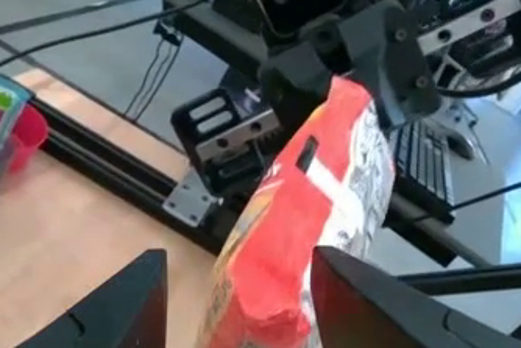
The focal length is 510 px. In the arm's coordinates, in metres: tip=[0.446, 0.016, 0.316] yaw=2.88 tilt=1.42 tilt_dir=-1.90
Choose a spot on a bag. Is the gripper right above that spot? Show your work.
Bag: pixel (287, 264)
Where the gripper would land: (226, 278)
Error right in the picture: about 0.012 m
Error up in the picture: about 0.004 m
Picture right, in the arm's axes = (cos(yaw), sin(yaw)) = (cos(2.88), sin(2.88)) = (-0.966, 0.259)
Picture up, in the arm's axes = (-sin(yaw), cos(yaw)) = (-0.259, -0.966)
Move = error right * picture right + error up * picture up = 0.012 * (-0.966, 0.259) + 0.004 * (-0.259, -0.966) = (-0.013, -0.001) m
Goal = tip + move = (0.446, 0.016) + (-0.013, -0.001) = (0.433, 0.015) m
Length of the move = sqrt((-0.013)^2 + (-0.001)^2) = 0.013 m
Lined up (within 0.02 m)? 0.013 < 0.02, so yes
